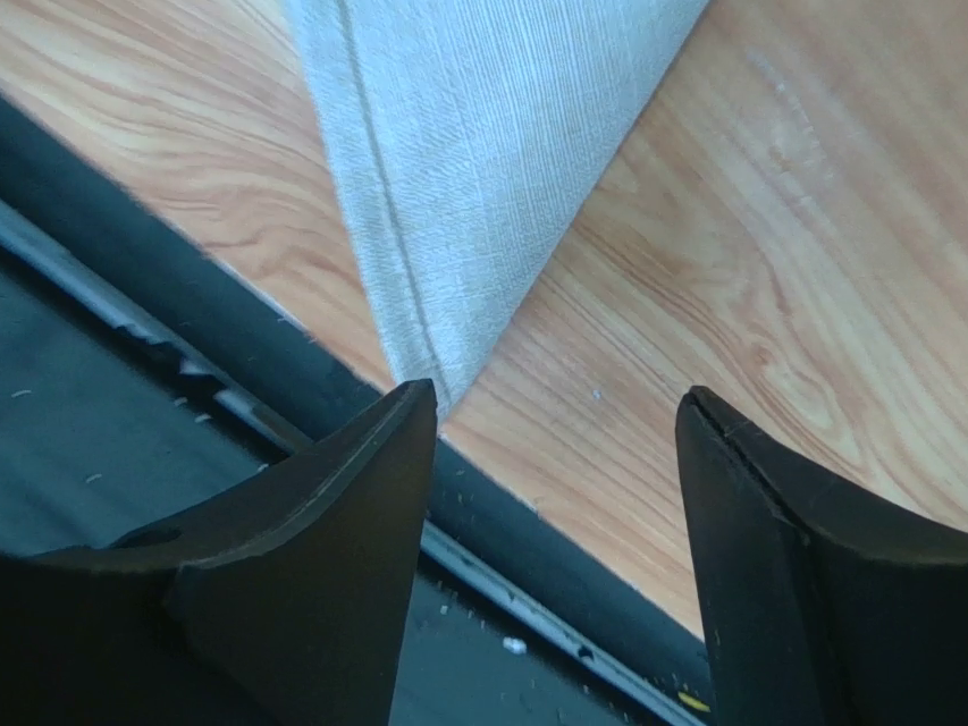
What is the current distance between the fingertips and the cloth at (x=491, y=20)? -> Distance is 3.1 inches.
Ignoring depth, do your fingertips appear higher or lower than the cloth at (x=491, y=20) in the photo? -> The fingertips are lower in the photo.
